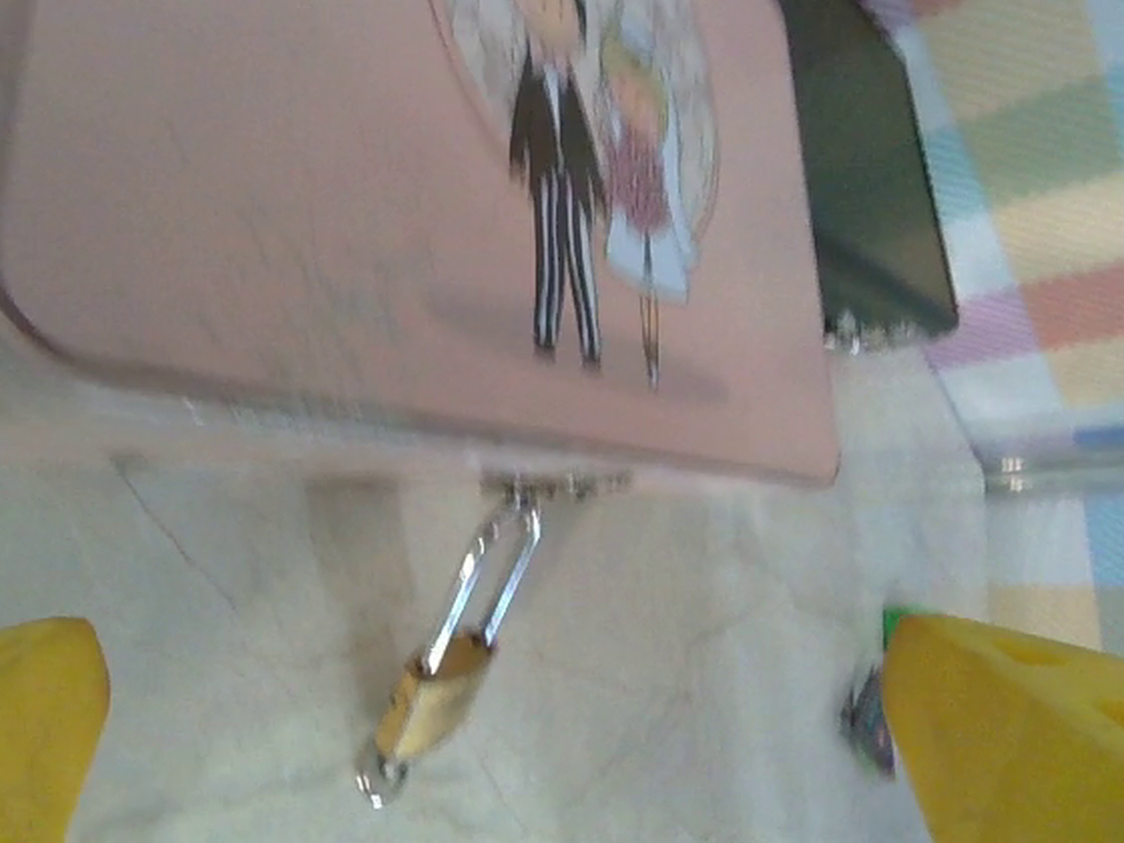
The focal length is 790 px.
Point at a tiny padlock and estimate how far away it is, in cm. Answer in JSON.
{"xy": [438, 691], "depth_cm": 18.8}
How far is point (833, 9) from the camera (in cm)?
41.3
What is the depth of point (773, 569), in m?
0.397
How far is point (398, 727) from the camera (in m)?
0.190
